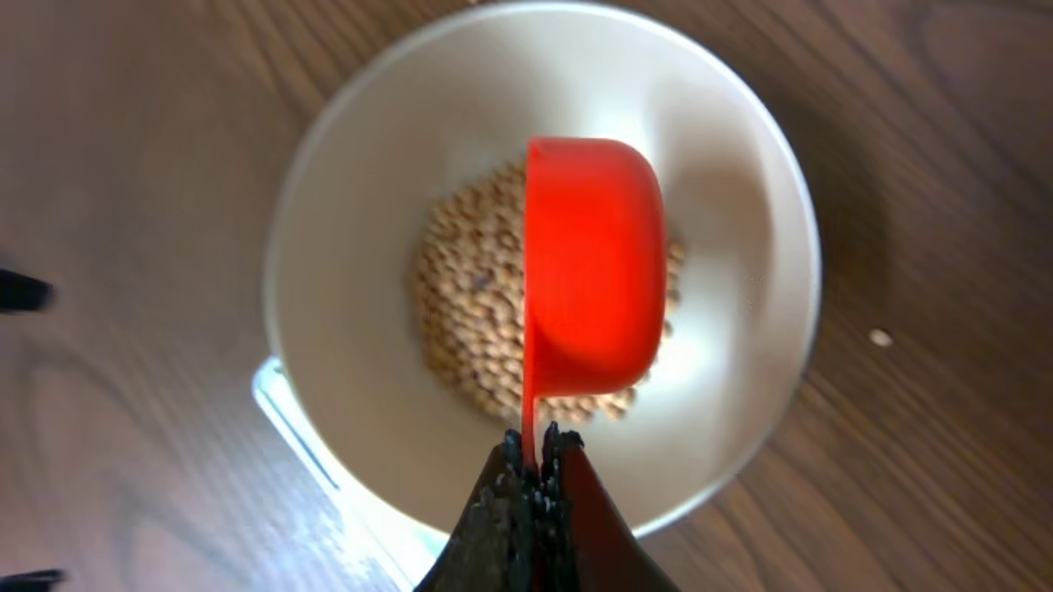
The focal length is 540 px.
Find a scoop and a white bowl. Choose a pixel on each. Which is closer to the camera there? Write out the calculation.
Scoop: at (594, 221), depth ≈ 9.7 cm
White bowl: at (520, 71), depth ≈ 19.1 cm
Comparison: 9.7 < 19.1
Closer to the camera: scoop
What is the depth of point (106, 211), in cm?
31.8
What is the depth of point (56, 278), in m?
0.32
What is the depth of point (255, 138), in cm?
30.4
